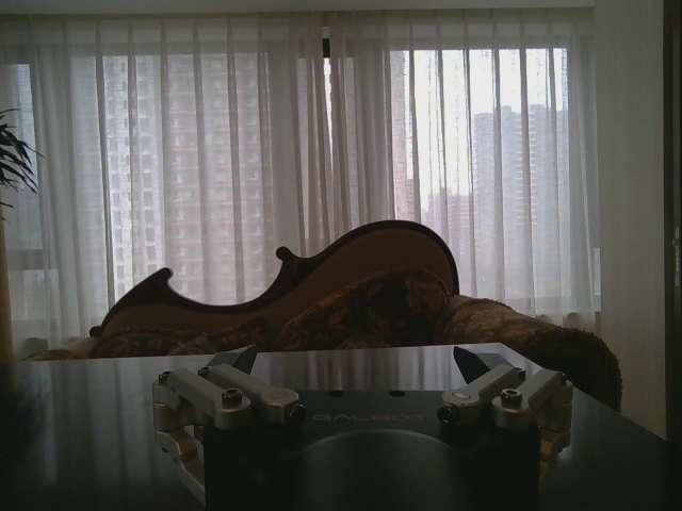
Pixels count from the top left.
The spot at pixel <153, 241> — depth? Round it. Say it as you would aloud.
Two hundred forty-five centimetres
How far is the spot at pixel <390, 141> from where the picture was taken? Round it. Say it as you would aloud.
Two hundred fifty-two centimetres
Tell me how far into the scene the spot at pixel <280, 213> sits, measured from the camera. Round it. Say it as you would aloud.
Two hundred forty-eight centimetres
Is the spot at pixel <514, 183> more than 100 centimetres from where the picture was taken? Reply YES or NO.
YES
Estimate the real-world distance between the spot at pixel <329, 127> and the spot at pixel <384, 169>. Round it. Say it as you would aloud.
Forty-one centimetres
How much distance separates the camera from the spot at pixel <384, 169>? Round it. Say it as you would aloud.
Two hundred fifty-three centimetres
